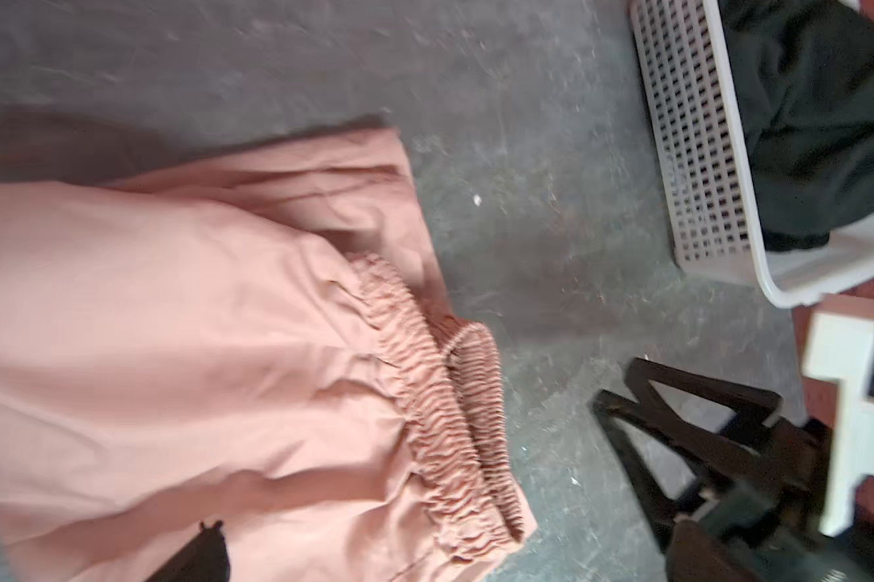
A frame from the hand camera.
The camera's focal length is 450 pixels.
Left/right offset of the pink cloth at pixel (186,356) with respect to the end effector in millimetres? Answer in a sentence.
Answer: It comes to 132 millimeters to the left.
Along the tool's pointing axis, how far past the tip is the pink cloth in millimetres? Tell me briefly.
Answer: 132 millimeters or so.
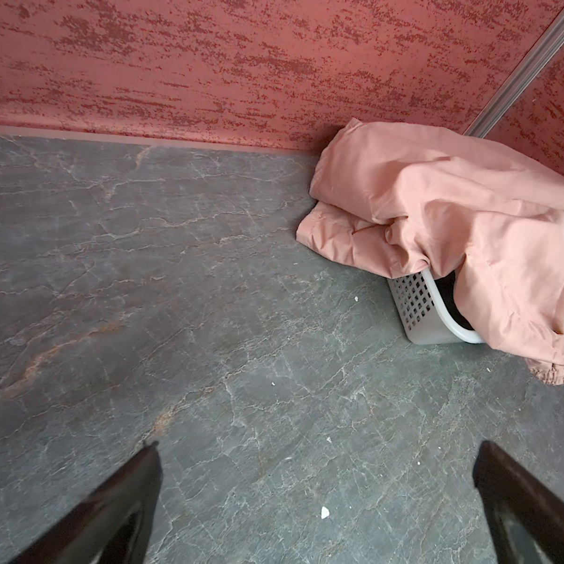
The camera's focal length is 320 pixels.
Left/right offset of the pink cloth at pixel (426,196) with respect to the end effector in millimetres? Answer in a sentence.
Answer: It comes to 139 millimeters to the right.
Along the tool's pointing axis, how far past the tip is the white perforated basket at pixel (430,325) in millimetres? Tell me briefly.
Answer: 270 millimeters or so.
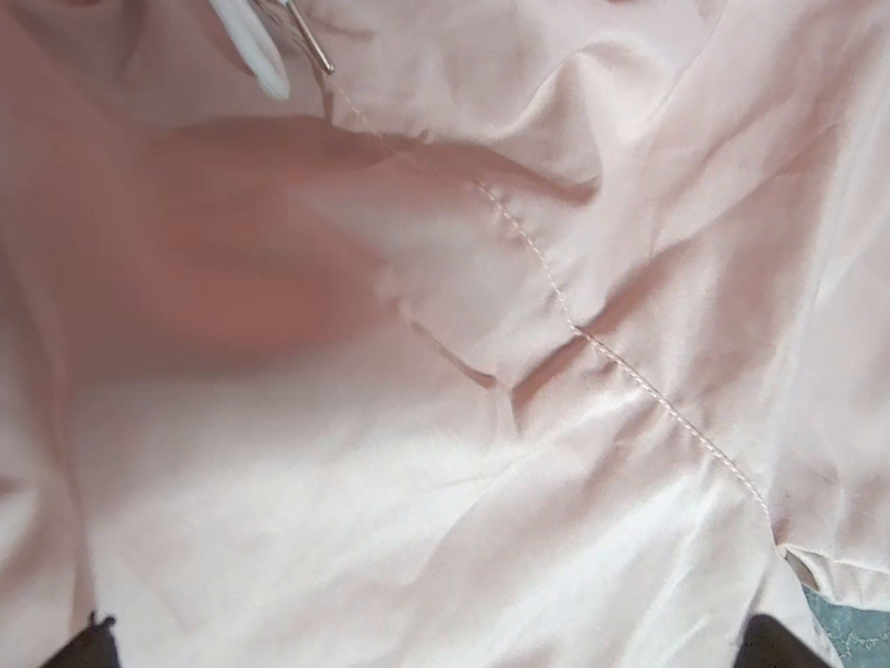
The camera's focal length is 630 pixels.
Along the tool's pointing axis, how far past the tip is the pink cloth at pixel (432,382) in millimetres? Tell me briefly.
Answer: 73 millimeters or so.
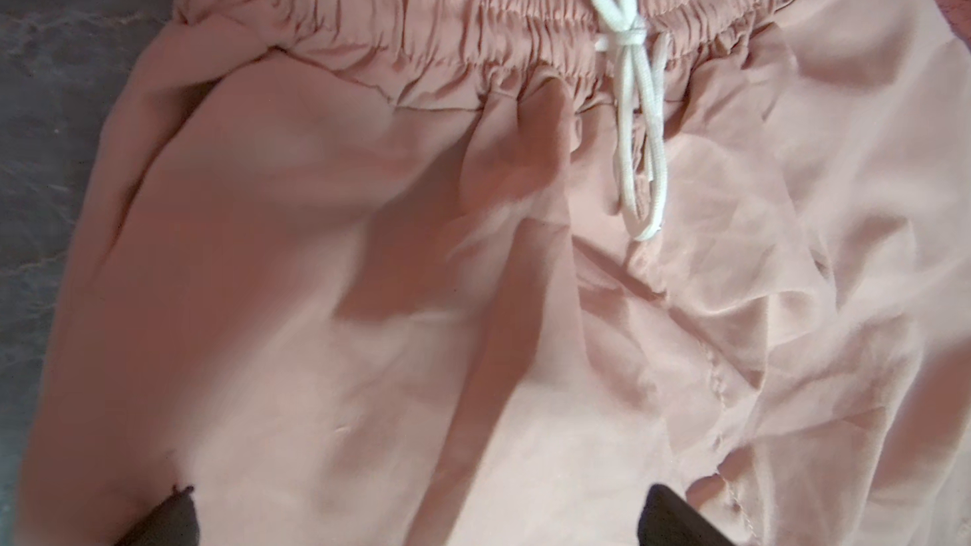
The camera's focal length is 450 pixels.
Along the tool's pointing axis, how far past the tip is the white drawstring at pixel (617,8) in millimetres? Tell me briefly.
Answer: 111 millimeters or so.
